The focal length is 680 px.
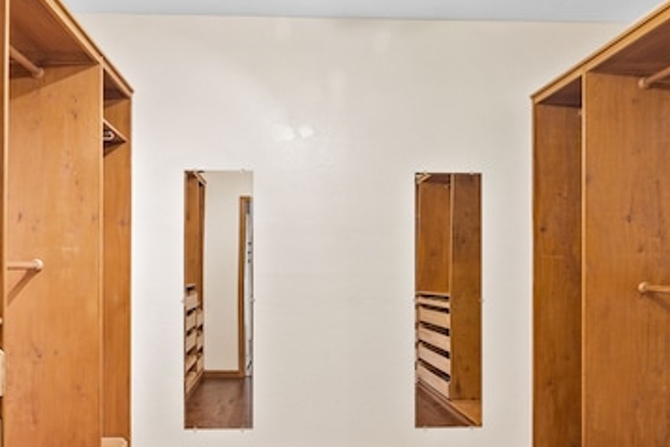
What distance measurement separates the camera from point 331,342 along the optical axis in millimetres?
3619

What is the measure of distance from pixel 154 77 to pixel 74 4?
53 centimetres

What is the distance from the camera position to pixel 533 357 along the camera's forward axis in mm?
3715

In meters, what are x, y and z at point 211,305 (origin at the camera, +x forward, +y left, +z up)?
(3.55, 0.66, -0.43)

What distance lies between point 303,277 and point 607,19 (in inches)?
84.2

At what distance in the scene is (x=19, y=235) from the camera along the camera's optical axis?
114 inches

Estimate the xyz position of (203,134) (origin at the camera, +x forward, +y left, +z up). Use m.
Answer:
(3.61, 0.70, 0.47)

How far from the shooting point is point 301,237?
3.64 m

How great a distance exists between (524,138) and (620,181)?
70 cm

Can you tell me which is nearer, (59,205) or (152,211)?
(59,205)

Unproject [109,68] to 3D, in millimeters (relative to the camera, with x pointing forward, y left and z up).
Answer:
(3102, 1037, 709)

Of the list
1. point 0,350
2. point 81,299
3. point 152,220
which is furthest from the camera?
point 152,220

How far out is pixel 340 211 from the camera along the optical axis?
3661 mm

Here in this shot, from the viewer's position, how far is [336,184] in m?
3.67

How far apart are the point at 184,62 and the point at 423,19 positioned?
4.25 feet

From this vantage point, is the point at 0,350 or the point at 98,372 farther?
the point at 98,372

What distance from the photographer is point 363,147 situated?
3691 millimetres

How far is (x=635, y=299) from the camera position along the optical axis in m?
3.21

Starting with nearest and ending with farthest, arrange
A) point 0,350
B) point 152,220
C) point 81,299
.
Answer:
1. point 0,350
2. point 81,299
3. point 152,220

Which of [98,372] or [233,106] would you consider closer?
[98,372]

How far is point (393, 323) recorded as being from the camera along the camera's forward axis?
12.0ft

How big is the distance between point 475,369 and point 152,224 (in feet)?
6.20

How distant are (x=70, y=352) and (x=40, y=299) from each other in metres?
0.26
